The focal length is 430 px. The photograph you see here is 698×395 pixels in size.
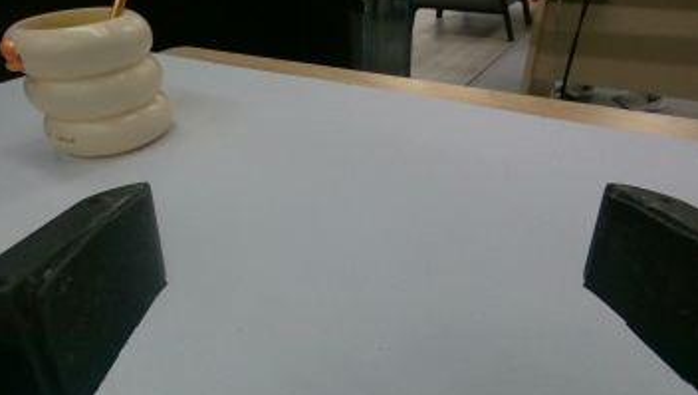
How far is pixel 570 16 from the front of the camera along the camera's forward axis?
1331 mm

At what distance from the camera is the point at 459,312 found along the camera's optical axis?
0.658ft

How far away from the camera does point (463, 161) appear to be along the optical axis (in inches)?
12.64

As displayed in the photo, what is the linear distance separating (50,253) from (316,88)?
0.43m

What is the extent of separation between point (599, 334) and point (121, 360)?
21.2cm

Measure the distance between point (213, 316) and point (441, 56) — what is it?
9.740 feet

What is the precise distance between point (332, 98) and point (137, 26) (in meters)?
0.19

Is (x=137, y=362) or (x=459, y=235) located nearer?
(x=137, y=362)

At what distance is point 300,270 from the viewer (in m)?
0.23

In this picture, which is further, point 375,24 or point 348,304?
point 375,24

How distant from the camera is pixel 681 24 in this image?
3.923 ft

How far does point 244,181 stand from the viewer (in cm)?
31.3

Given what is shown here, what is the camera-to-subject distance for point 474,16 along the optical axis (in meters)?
3.93

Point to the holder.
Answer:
(90, 78)

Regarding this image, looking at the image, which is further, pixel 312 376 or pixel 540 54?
pixel 540 54

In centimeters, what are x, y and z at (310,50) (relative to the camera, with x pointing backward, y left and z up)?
(-154.4, 13.7, 51.9)

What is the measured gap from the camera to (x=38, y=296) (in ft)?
0.18

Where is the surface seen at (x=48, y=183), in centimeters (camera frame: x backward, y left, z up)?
(-32.4, 22.8, 1.0)
